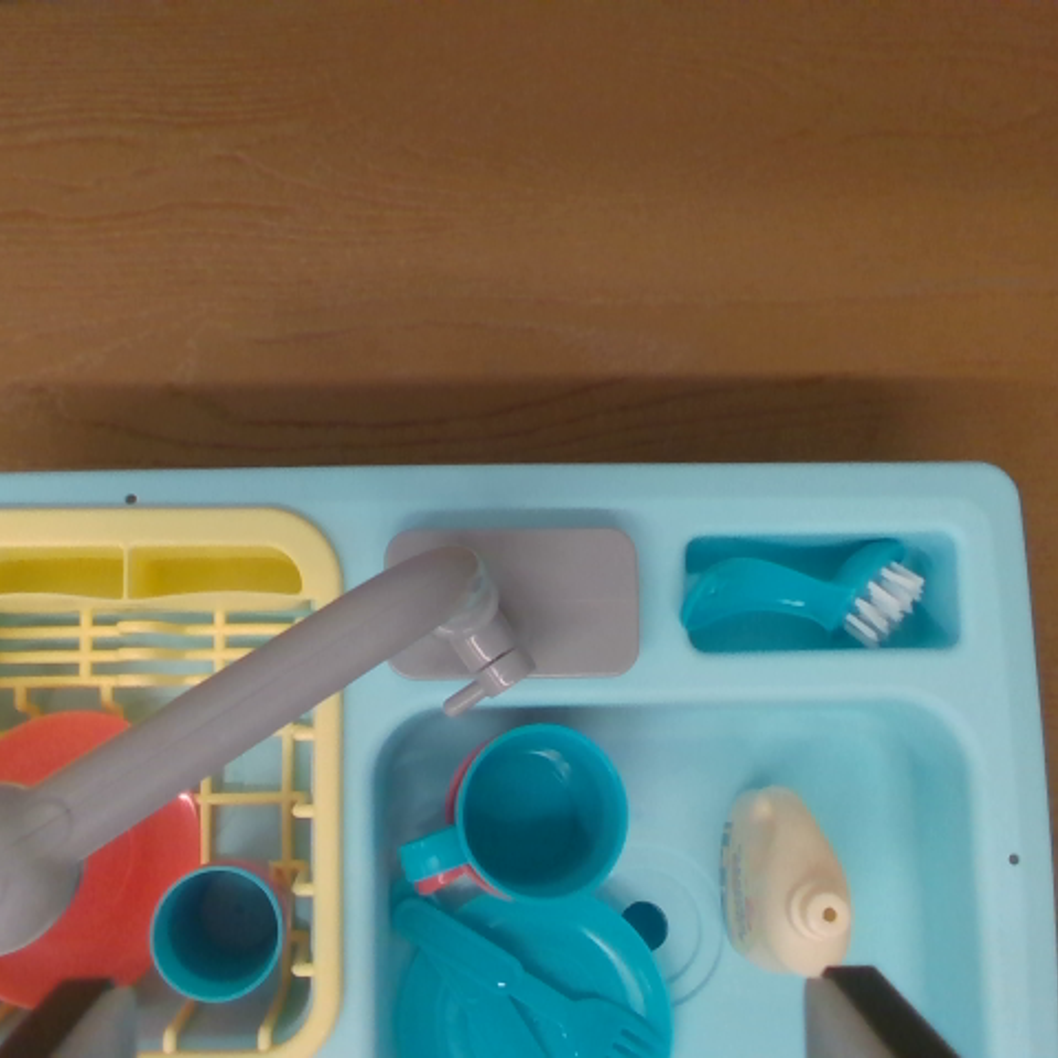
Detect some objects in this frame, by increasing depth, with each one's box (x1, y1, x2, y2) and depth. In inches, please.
1. white toy soap bottle: [721, 787, 851, 976]; 16.7 in
2. teal toy brush: [681, 540, 924, 648]; 18.3 in
3. teal toy cup: [150, 862, 287, 1003]; 18.5 in
4. teal toy cup: [399, 725, 628, 902]; 19.0 in
5. teal toy plate: [395, 897, 672, 1058]; 19.4 in

